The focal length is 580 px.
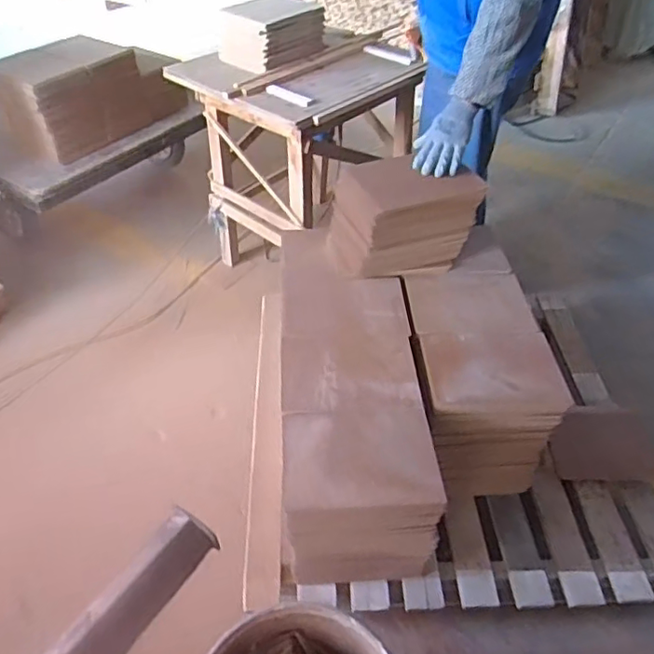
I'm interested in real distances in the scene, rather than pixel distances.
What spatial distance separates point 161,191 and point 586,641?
2.162 m

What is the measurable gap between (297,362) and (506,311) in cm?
47.5

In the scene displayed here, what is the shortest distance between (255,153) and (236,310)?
541mm

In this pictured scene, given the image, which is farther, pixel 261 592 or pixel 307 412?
pixel 261 592

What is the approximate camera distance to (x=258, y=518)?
4.260 feet

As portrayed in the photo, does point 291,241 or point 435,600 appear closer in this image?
point 435,600

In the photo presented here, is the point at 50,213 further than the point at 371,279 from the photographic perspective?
Yes

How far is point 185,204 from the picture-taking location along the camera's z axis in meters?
2.505

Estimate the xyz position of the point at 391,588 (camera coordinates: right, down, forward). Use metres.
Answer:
(0.136, 0.549, 1.222)

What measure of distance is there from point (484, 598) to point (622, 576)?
0.311 m

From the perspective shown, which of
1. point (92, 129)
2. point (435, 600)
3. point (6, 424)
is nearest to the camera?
point (435, 600)

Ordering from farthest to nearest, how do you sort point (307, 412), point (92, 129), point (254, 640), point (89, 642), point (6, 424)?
1. point (92, 129)
2. point (6, 424)
3. point (307, 412)
4. point (254, 640)
5. point (89, 642)

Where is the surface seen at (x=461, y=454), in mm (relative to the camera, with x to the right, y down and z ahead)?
(318, 300, 1372)

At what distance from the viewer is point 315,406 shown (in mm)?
1110

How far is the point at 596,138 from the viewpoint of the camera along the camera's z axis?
2.583 meters

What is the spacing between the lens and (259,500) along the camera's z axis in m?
1.322

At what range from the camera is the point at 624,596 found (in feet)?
4.024

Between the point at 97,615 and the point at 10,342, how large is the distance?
4.875ft

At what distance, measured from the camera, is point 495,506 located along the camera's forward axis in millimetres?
1360

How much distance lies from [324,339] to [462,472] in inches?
18.61

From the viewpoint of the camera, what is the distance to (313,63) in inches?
69.10

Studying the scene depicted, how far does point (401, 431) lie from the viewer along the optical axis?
3.460 ft

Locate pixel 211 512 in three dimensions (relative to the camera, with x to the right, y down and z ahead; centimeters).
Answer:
(-27.2, 43.9, 137.4)
